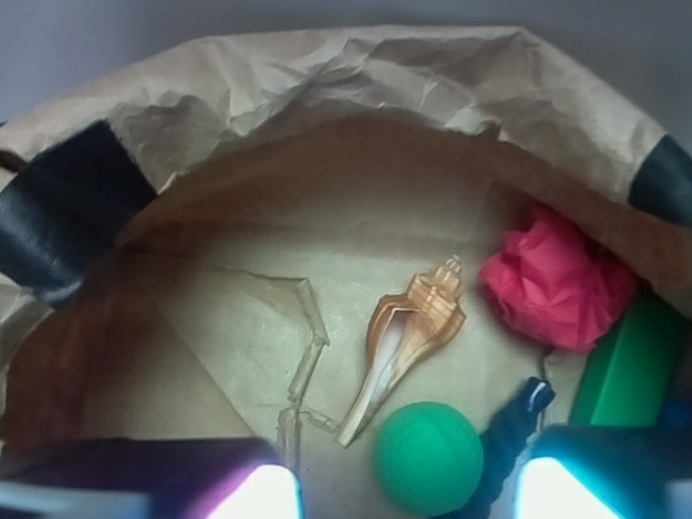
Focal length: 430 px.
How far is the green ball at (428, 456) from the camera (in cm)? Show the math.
Actual size ≈ 3.9 cm
Opposite edges: (428, 402), (428, 517)
Size in pixels = 517 − 402 = 115 px
Distance = focal length × actual size ÷ size in pixels = 430 × 3.9 ÷ 115 = 14.6 cm
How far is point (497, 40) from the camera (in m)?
0.105
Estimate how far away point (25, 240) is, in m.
0.082
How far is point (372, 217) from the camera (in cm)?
18.6
